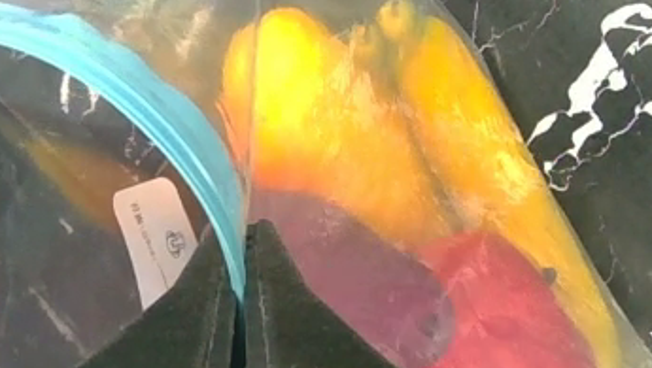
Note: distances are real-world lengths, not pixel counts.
Can you measure pixel [227, 172] to pixel [583, 97]?
About 25.7 centimeters.
In this picture, how far from the camera is pixel [203, 129]?
About 11.7 centimeters.
Out of pixel [583, 97] and pixel [254, 280], which one is the farther away?
Pixel [583, 97].
Please report the distance between the lens and pixel [261, 363].
About 8.4 centimeters.
Pixel [227, 172] — depth?
About 11.7 centimeters.
Give me the depth of pixel [513, 29].
About 34.9 centimeters.
How far away from the viewer does pixel [626, 199] sit?
About 34.2 centimeters.
